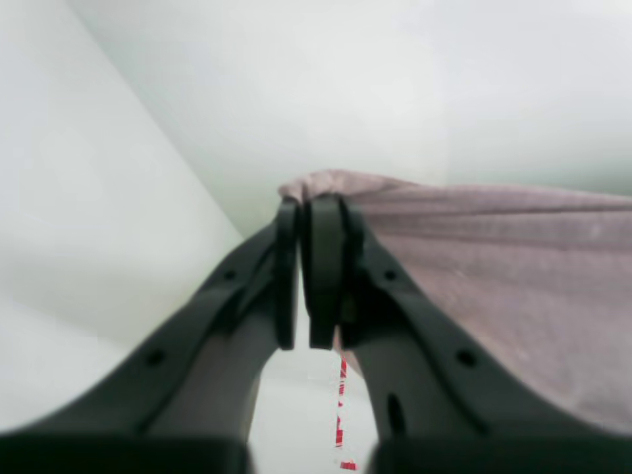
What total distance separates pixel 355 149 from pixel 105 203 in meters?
0.432

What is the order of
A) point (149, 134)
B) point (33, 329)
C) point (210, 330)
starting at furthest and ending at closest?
point (149, 134)
point (33, 329)
point (210, 330)

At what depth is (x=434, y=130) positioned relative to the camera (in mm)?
590

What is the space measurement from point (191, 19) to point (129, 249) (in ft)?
1.255

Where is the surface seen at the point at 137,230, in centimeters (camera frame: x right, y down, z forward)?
(-31.2, -1.2, 62.5)

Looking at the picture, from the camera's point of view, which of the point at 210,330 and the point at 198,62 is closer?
the point at 210,330

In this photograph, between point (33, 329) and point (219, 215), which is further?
point (219, 215)

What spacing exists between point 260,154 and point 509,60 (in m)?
0.441

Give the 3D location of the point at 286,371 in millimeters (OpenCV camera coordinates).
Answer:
(-50, 229, 606)

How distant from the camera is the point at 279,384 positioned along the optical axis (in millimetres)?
595

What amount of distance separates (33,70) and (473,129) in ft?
2.205

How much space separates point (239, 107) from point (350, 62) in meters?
0.215

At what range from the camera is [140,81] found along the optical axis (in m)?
0.648

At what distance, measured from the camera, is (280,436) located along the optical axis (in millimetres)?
541

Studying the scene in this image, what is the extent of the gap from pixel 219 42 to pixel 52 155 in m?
0.304

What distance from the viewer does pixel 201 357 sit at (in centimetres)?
6.4

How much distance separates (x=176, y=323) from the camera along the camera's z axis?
70 mm

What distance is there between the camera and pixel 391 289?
0.081 metres

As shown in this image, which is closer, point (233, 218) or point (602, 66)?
point (602, 66)

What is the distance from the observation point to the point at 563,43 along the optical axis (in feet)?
1.537

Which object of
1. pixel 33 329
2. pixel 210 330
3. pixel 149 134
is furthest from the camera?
pixel 149 134

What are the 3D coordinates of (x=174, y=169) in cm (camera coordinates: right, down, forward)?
(-28.4, -13.5, 71.7)

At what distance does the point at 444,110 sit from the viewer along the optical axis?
0.562 metres
